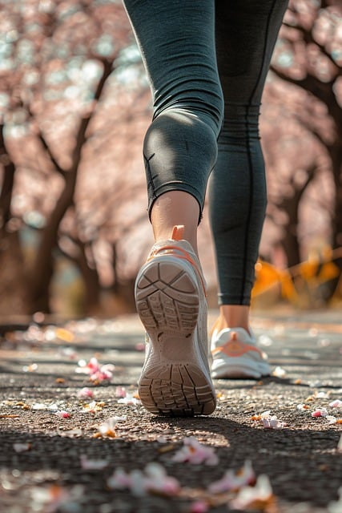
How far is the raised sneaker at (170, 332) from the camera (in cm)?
220.2
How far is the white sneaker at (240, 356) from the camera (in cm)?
278.9
